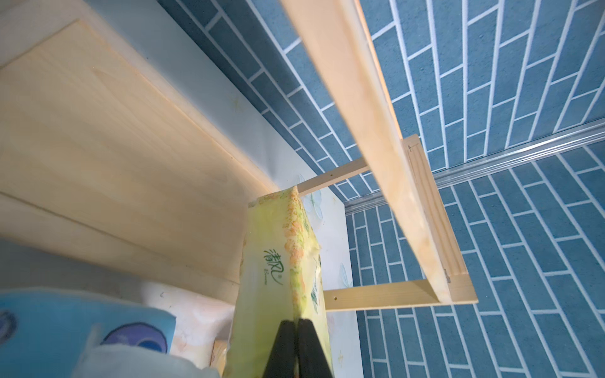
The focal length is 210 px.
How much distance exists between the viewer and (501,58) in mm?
354

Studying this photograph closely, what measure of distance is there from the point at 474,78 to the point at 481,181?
297mm

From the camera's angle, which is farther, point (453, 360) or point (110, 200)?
point (453, 360)

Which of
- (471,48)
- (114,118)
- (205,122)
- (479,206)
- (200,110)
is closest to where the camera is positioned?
(114,118)

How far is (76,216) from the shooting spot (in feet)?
0.490

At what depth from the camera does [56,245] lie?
0.468 ft

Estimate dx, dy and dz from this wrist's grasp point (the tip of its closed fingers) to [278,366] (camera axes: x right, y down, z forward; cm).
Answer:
(-0.5, -0.3, -3.0)

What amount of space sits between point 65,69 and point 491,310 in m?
0.737

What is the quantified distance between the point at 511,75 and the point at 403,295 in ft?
1.476

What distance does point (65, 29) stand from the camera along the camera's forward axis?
0.163 metres

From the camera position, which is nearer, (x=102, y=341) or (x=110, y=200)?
(x=102, y=341)

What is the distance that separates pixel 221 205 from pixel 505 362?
0.607 meters

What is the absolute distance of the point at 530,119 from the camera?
0.460 metres

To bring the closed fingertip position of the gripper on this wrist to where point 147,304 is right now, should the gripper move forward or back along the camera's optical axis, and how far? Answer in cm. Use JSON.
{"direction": "forward", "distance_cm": 8.1}

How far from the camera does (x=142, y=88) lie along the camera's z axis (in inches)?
7.92

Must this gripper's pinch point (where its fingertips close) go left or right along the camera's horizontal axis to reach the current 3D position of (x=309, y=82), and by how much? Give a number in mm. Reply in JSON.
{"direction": "right", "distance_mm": 25}

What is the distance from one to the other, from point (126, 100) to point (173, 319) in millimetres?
178

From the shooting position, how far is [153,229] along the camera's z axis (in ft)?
0.608

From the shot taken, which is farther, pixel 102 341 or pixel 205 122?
pixel 205 122

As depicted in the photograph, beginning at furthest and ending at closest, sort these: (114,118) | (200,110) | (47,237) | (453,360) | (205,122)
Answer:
(453,360), (200,110), (205,122), (114,118), (47,237)

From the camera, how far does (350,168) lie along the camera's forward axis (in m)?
0.220

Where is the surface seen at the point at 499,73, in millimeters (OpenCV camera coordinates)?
(362, -214, 376)

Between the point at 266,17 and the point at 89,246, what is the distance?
33.5cm

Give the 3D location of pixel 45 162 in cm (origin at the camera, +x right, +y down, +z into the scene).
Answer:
(-15.8, -2.4, 13.4)

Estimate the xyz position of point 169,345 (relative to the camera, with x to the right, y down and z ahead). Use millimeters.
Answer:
(-90, 95, 151)

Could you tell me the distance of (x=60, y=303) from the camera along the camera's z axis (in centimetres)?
11.0

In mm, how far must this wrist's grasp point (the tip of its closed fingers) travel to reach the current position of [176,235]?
153
